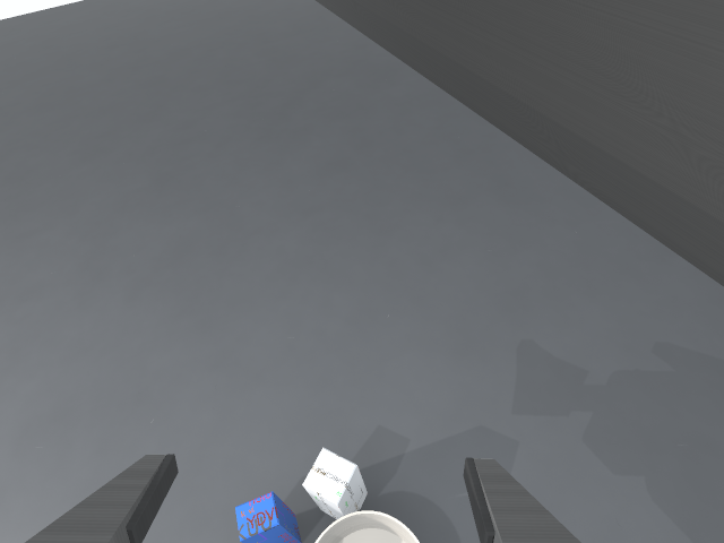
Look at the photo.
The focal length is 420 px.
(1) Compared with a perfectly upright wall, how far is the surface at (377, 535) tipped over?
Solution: Roughly 89°.
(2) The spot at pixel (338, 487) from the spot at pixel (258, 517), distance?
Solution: Roughly 46 mm.
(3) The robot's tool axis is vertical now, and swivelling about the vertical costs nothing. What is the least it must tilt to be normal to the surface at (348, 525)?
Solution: Roughly 87°.
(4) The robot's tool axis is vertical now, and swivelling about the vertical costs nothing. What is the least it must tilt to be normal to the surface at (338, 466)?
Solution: Roughly 0°.
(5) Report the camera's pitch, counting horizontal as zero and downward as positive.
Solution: Roughly 48°.
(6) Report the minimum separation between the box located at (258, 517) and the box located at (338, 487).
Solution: Roughly 17 mm.
